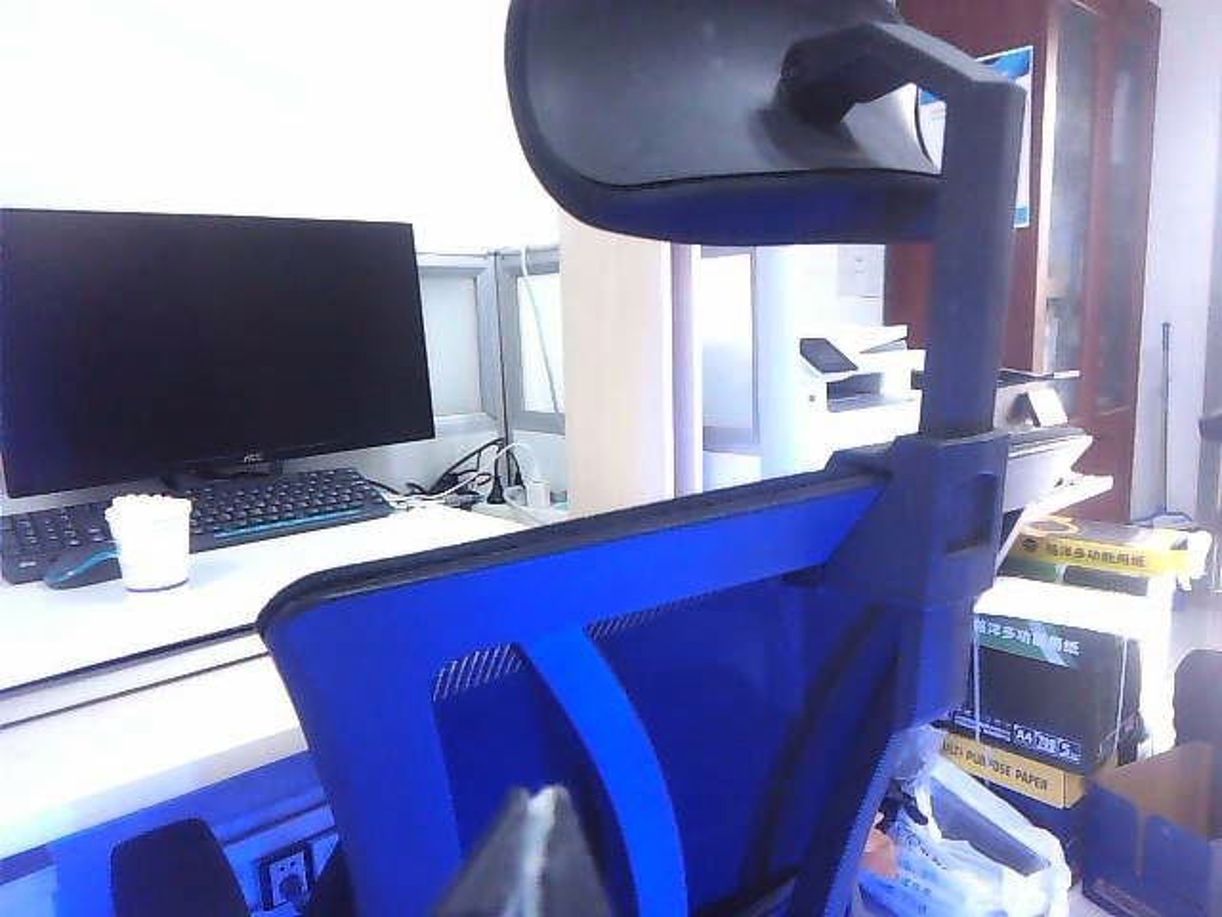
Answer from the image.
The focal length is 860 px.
Prompt: What is the distance between the camera and the keyboard at pixel (249,507) in cm? Digits only.
Response: 109.2

Prompt: The white cup at pixel (147,541) — real length in cm? Digits only.
Response: 9.5

Prompt: Which of these two is further from the camera: the monitor at pixel (210,337), the white cup at pixel (147,541)?
Response: monitor

Prompt: Length of the straight line joining the keyboard at pixel (249,507) and the monitor at pixel (210,337) in cm? Digits only.
Response: 23.0

